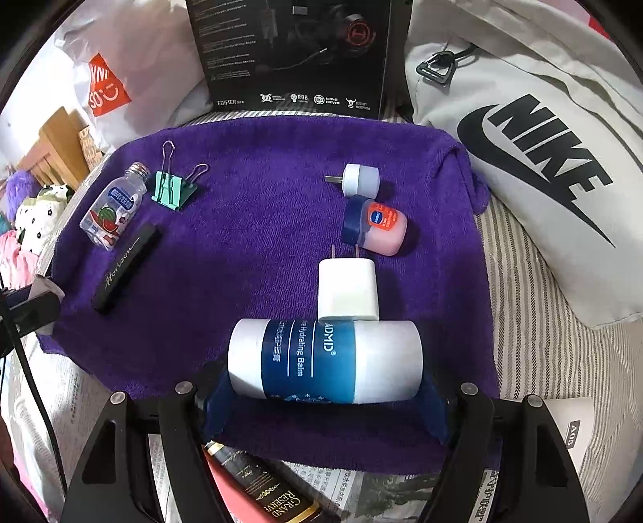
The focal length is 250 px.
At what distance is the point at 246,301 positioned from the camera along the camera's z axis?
131mm

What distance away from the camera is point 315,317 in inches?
4.99

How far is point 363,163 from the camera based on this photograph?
0.558 ft

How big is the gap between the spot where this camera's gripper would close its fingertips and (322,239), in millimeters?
60

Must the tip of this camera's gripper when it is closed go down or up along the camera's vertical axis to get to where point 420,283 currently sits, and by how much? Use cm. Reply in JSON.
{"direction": "up", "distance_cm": 3.1}

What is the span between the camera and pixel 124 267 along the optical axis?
13.3cm

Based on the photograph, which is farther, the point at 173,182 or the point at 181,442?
the point at 173,182

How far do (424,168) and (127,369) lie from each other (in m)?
0.24

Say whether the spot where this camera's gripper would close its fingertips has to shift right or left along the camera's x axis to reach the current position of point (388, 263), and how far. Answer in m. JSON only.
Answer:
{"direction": "right", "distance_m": 0.034}

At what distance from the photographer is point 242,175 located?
0.18m

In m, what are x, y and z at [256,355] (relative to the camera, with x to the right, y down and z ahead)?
(-0.026, 0.030, 0.085)

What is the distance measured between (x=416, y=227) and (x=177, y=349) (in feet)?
0.54

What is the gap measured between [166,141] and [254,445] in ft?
0.83

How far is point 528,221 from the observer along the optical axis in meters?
0.14

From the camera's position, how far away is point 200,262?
0.14m

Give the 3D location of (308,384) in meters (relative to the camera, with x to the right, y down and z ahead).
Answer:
(-0.006, 0.039, 0.081)

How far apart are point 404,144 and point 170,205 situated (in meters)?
0.18

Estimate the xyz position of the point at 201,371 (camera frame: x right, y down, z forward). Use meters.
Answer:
(-0.048, 0.038, 0.081)

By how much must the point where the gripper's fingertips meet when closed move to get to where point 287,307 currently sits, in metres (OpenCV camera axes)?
(-0.022, -0.018, 0.000)

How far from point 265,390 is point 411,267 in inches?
4.01

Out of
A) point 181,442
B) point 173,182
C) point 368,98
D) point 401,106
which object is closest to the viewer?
point 181,442

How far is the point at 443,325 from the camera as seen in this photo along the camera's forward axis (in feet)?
0.37

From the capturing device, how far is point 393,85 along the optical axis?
19.9 centimetres

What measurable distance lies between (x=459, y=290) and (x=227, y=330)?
0.12 metres

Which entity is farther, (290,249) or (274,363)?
(290,249)

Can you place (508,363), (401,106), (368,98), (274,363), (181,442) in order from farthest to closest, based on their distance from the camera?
(401,106)
(368,98)
(508,363)
(274,363)
(181,442)

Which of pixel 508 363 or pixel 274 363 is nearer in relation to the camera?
pixel 274 363
